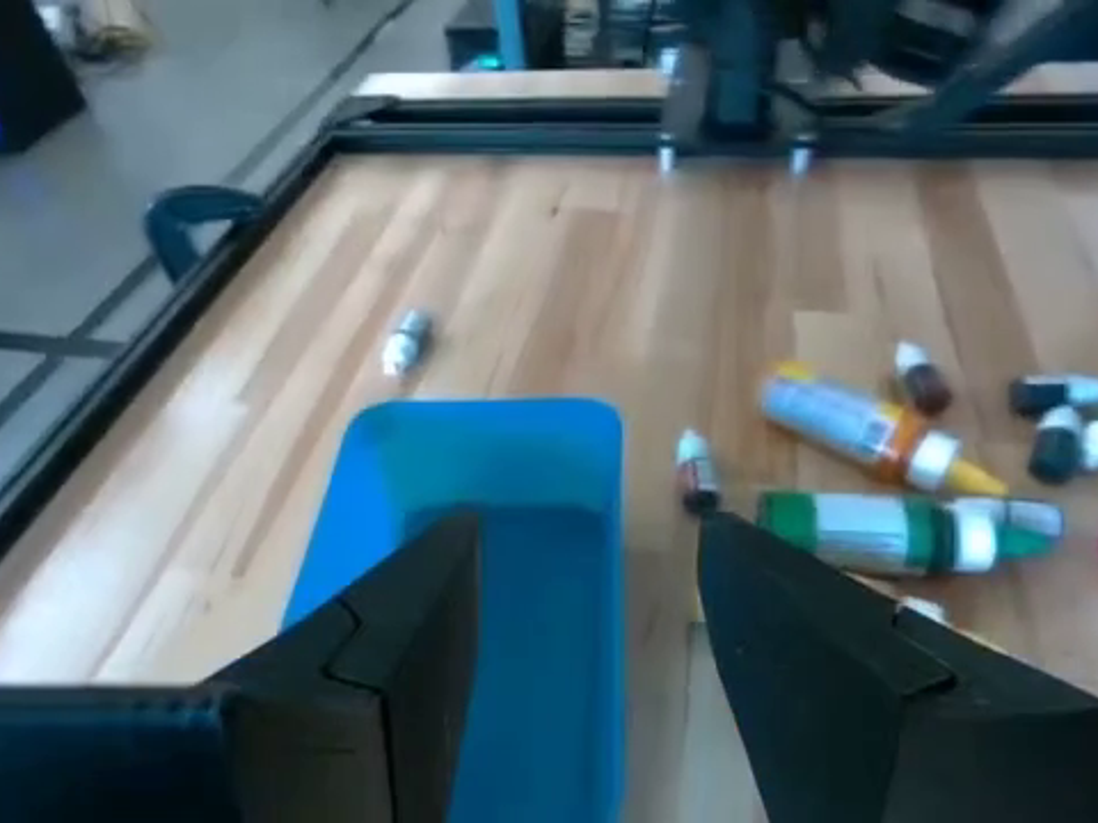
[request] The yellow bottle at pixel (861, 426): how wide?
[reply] 34 mm
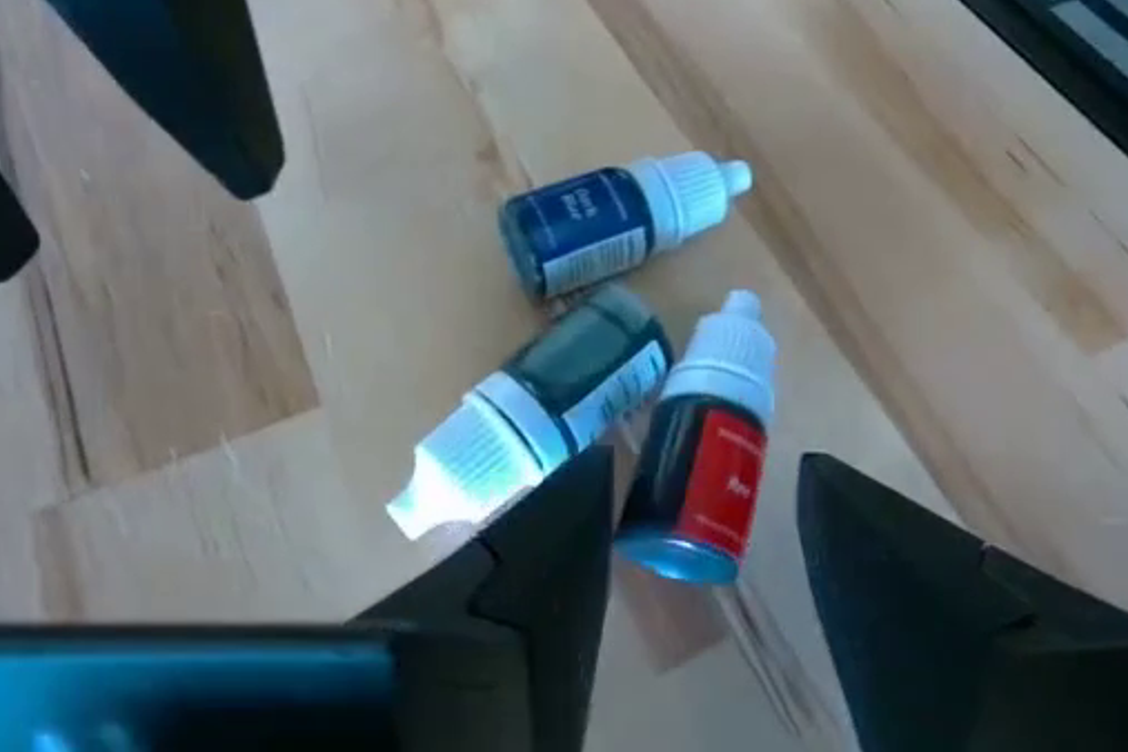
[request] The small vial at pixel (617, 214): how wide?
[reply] 17 mm
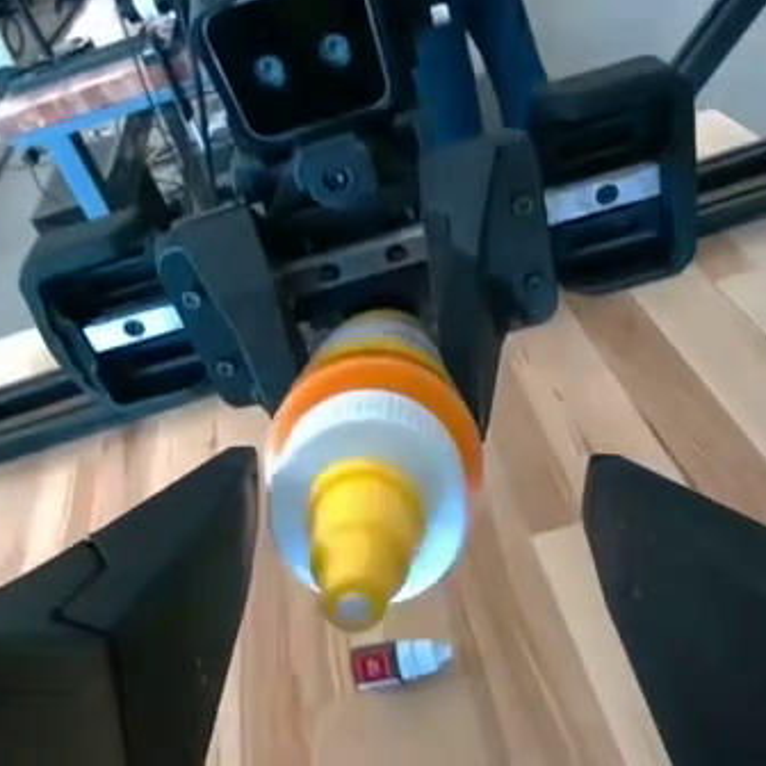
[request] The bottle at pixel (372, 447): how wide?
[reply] 34 mm
